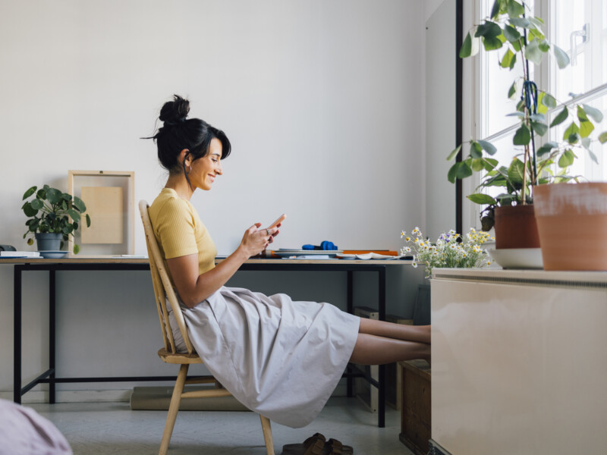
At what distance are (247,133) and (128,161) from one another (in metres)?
0.66

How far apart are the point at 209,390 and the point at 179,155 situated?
824mm

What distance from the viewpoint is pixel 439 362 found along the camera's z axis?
1296 millimetres

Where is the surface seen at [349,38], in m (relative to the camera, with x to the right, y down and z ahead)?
(0.26, -1.08, 3.03)

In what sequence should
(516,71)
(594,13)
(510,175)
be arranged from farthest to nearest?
(516,71) > (594,13) > (510,175)

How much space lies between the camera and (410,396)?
1.99m

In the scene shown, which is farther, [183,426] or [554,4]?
[183,426]

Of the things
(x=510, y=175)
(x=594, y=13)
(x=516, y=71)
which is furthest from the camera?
(x=516, y=71)

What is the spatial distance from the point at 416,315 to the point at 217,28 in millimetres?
1925

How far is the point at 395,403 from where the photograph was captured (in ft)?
8.60

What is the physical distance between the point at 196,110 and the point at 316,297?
123 cm

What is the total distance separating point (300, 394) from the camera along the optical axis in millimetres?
1676

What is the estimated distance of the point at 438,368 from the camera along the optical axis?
51.4 inches

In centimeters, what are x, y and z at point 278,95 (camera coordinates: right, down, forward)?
(-14, -73, 297)

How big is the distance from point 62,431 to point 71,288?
0.83m

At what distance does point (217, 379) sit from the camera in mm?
1702

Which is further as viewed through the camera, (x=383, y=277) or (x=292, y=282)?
(x=292, y=282)

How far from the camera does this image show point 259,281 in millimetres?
2936

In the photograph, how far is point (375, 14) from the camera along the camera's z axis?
10.0 feet

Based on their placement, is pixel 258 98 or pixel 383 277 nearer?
pixel 383 277

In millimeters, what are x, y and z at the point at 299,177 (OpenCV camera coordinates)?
(-23, -277, 2965)

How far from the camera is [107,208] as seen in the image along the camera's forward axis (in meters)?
2.78

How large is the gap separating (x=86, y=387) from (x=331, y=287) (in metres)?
1.41
